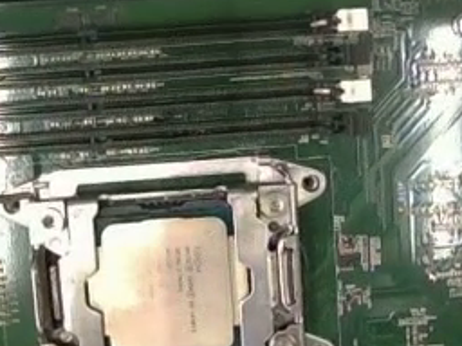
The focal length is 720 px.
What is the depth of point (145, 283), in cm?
22.3
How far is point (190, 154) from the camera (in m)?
0.227
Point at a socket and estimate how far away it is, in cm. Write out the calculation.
Location: (170, 289)
Edge pixels: (32, 287), (301, 269)
Size in pixels = sqrt((301 - 32)^2 + (287 - 269)^2) = 270 px
Actual size: about 8.4 cm
Depth = focal length * actual size / size in pixels = 720 * 8.4 / 270 = 22.4 cm
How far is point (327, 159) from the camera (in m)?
0.231
